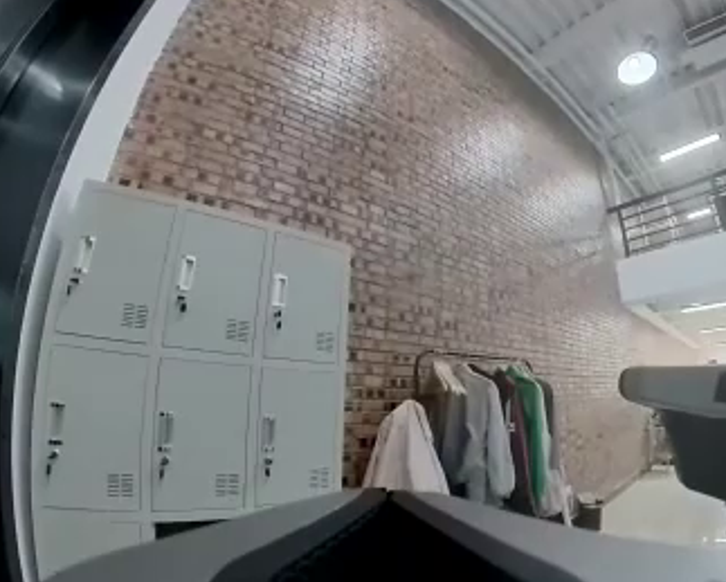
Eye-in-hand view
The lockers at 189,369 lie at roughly 0.9 m from the camera.
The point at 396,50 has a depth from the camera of 2.4 m.
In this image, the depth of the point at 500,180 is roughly 2.7 m.
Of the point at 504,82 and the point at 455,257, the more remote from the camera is the point at 504,82.
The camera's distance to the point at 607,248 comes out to 3.8 m.
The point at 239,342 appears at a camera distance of 1.0 m.
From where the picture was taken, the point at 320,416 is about 1.1 m away.
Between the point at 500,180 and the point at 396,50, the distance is 1.3 m.
